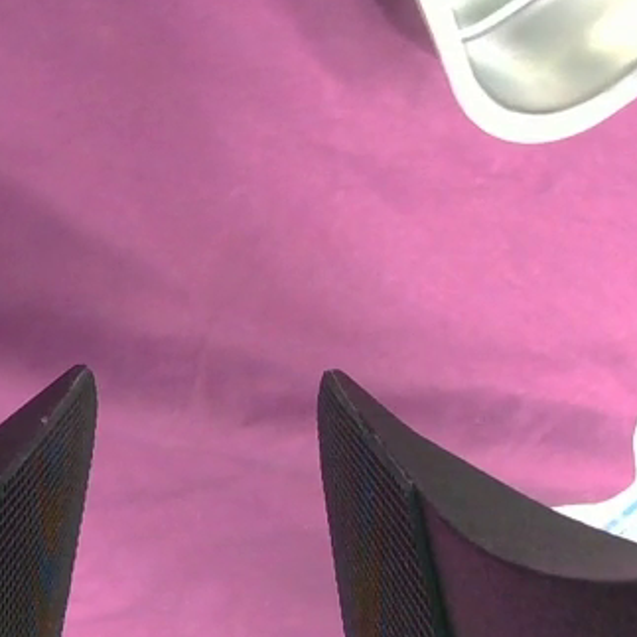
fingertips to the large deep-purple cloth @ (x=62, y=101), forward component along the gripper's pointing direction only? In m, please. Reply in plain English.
The approach depth from the fingertips to the large deep-purple cloth @ (x=62, y=101) is about 0.065 m.
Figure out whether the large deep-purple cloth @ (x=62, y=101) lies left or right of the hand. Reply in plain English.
Horizontally, the large deep-purple cloth @ (x=62, y=101) is offset from the gripper to the left.
